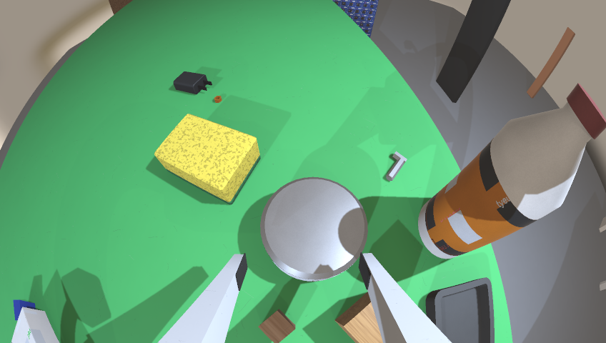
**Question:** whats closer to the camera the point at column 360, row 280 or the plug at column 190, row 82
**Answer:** Pretty sure it's the point at column 360, row 280.

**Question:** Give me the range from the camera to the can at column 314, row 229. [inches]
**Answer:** The can at column 314, row 229 sits about 6.5 in away.

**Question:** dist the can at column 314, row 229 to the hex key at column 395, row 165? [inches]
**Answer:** The distance is about 4.8 in.

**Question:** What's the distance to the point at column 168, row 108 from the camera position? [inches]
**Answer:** It's about 10.9 in away.

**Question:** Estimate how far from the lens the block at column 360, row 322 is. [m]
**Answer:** Close to 0.127 m.

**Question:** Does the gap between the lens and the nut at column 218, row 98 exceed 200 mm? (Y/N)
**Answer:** Y

